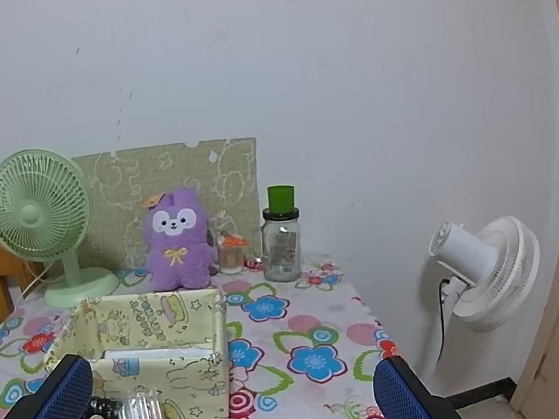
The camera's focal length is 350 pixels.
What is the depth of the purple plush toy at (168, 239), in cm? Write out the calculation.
Real span: about 12.9 cm
Opposite edges: (145, 241), (206, 236)
Span in pixels = sqrt((206 - 145)^2 + (241 - 236)^2) = 61 px
Distance = focal length * real span / span in pixels = 350 * 12.9 / 61 = 74.0 cm
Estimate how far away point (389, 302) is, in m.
0.896
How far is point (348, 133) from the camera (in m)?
0.740
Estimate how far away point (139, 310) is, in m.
0.470
